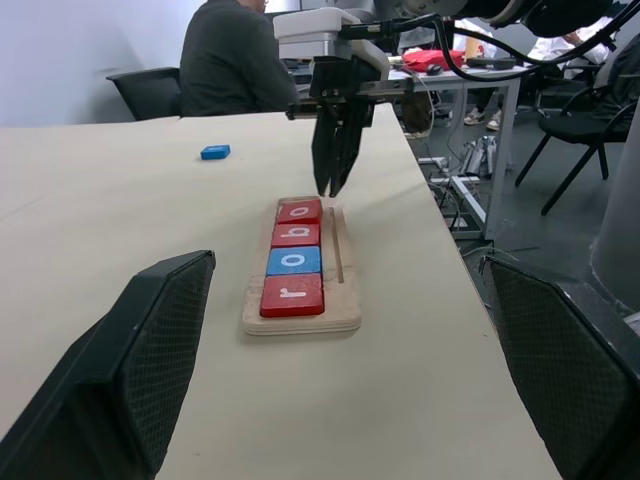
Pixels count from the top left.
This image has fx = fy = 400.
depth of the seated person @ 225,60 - 100 cm.
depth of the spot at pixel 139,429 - 6 cm.
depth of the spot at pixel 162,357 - 7 cm.
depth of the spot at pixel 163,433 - 7 cm.
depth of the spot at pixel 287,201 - 31 cm.
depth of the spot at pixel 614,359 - 6 cm.
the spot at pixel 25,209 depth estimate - 37 cm.
